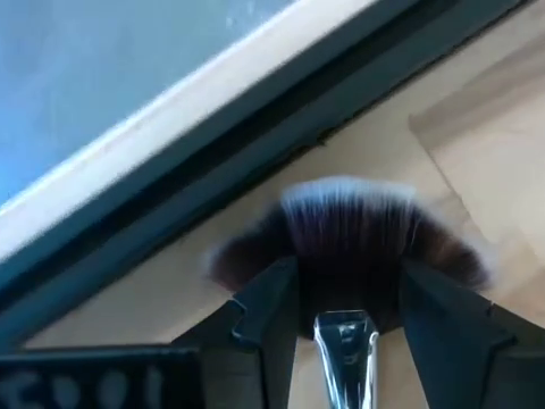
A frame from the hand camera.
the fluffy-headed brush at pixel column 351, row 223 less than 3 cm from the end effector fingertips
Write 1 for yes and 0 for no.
1
